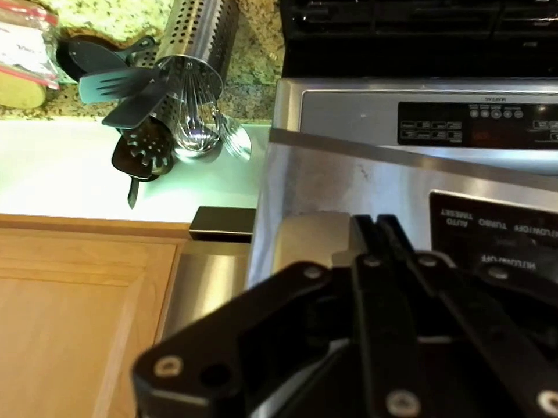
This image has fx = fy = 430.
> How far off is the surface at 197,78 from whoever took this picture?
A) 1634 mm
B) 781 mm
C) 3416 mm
B
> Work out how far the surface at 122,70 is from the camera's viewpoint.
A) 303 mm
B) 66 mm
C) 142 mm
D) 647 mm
D
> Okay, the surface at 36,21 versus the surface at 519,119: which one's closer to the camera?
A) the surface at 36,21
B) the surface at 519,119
B
